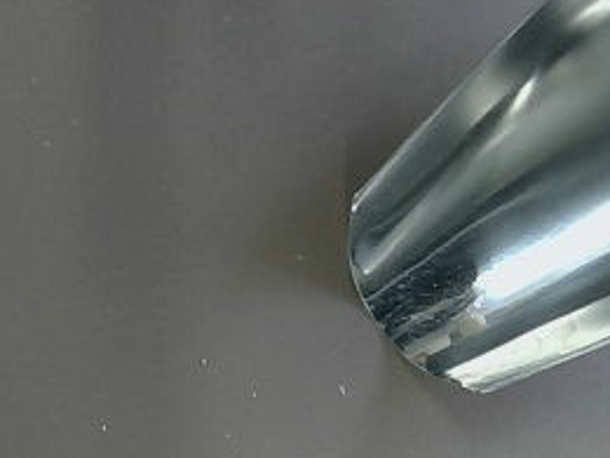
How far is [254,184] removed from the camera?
342mm

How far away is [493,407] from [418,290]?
45 mm

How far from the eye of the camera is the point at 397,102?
34.5 cm

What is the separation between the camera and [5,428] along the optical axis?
33.3cm

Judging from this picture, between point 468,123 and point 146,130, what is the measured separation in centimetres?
10.0

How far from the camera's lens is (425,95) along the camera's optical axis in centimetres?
34.5

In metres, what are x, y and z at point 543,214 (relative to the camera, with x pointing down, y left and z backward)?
(-0.004, -0.069, -0.316)

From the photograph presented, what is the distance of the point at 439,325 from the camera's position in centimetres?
32.5

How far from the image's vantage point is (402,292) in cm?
32.6

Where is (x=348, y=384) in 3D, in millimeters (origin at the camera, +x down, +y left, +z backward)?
(48, -14, -334)

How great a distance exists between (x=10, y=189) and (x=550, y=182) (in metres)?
0.164

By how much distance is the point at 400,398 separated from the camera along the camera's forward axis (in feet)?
1.095

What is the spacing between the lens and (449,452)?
1.087 ft

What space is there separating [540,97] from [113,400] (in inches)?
6.17

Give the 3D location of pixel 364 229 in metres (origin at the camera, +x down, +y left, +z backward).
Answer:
(0.000, -0.018, -0.325)

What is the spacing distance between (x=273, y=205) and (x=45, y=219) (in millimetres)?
71

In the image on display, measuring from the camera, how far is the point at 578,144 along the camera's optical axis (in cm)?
31.5
